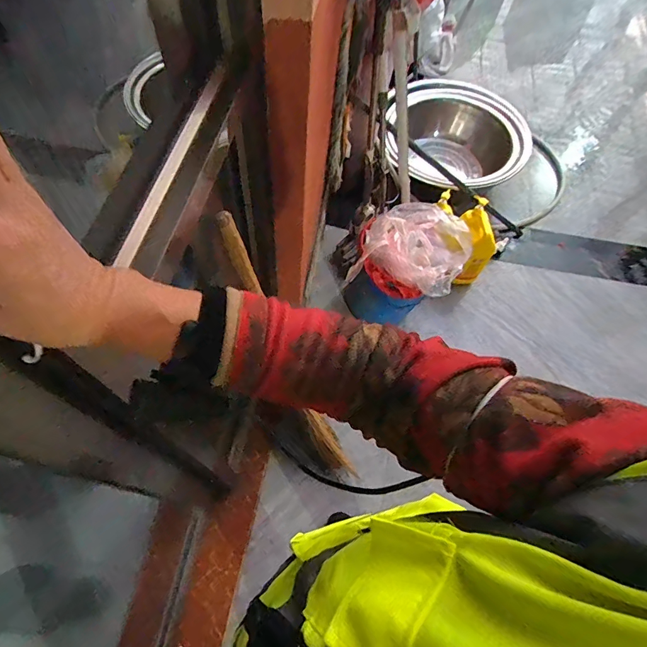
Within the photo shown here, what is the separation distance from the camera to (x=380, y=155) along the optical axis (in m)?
1.615

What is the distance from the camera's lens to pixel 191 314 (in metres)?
0.269

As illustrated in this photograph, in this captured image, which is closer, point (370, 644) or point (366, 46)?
point (370, 644)

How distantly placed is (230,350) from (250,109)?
2.132 ft

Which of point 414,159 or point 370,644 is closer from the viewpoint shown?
point 370,644

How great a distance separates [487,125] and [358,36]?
1.417 metres

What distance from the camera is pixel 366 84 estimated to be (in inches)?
55.35

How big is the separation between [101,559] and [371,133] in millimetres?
1716

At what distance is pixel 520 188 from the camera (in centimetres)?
223.5

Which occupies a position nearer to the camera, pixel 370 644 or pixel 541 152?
pixel 370 644

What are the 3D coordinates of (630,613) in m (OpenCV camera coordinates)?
(0.112, 0.106, 0.149)

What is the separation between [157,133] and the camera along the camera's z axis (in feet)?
2.550

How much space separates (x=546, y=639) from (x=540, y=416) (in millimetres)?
102

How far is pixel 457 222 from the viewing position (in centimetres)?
129.0

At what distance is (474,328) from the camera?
182.5cm

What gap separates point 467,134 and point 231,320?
2.568 m

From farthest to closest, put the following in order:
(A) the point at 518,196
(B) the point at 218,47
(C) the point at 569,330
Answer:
(A) the point at 518,196, (C) the point at 569,330, (B) the point at 218,47

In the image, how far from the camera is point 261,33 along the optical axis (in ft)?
2.158

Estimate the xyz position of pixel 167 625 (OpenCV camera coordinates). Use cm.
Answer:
(-44.2, 85.5, 107.0)

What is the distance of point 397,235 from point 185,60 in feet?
2.796

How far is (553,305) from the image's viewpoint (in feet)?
6.334

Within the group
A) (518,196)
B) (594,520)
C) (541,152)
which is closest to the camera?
(594,520)

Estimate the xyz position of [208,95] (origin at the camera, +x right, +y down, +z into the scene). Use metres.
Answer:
(-0.163, -0.318, 0.572)
